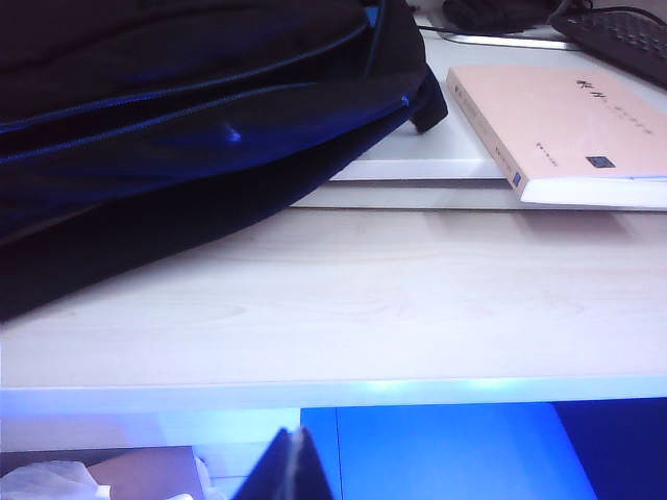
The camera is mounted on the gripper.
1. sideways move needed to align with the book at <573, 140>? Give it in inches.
right by 6.9
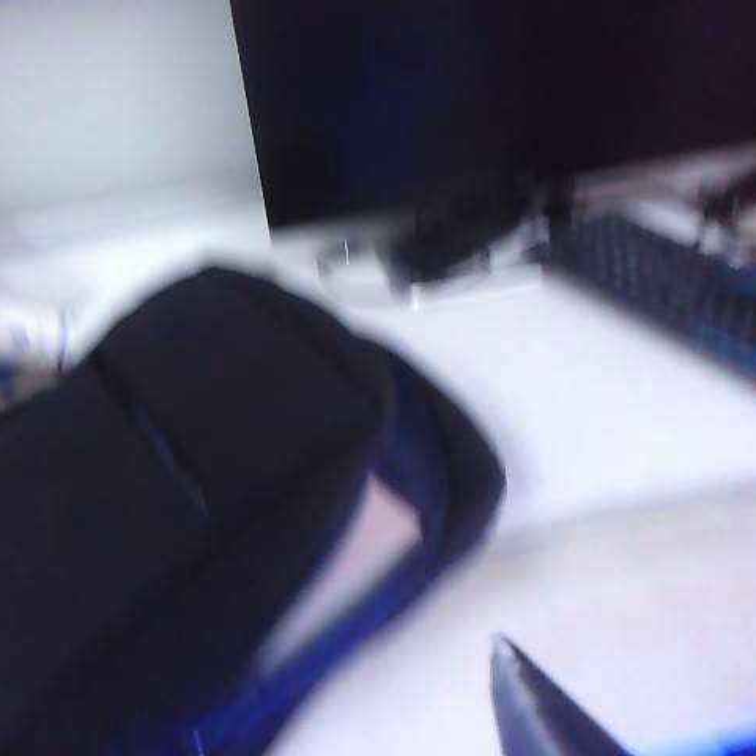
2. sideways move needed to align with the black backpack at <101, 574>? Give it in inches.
left by 3.9
